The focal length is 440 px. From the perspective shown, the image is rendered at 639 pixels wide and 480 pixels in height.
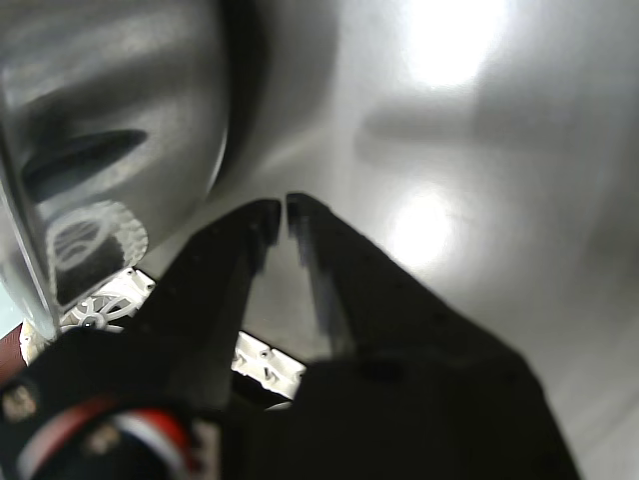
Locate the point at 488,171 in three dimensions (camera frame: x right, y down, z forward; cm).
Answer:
(5.5, -2.2, 12.1)

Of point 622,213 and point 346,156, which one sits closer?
point 622,213

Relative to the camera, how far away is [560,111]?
0.097 m

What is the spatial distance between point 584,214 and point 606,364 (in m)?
0.065

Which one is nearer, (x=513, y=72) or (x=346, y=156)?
(x=513, y=72)

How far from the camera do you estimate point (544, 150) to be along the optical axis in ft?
0.348

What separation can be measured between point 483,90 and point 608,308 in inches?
3.33

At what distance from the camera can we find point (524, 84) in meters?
0.100

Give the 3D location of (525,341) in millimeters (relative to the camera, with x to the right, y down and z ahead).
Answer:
(83, 38, 144)

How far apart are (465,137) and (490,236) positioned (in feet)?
0.113

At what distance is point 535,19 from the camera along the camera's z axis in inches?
3.42

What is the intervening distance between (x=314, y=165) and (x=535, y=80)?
0.090m

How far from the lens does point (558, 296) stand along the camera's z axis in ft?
0.415

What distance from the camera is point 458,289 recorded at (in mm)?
152

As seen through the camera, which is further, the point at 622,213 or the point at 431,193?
the point at 431,193

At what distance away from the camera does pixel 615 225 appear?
0.333 ft

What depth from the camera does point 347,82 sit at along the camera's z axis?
0.134m

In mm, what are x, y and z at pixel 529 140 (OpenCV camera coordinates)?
(63, -29, 108)

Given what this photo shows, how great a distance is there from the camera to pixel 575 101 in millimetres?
92

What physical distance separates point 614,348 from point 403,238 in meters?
0.095
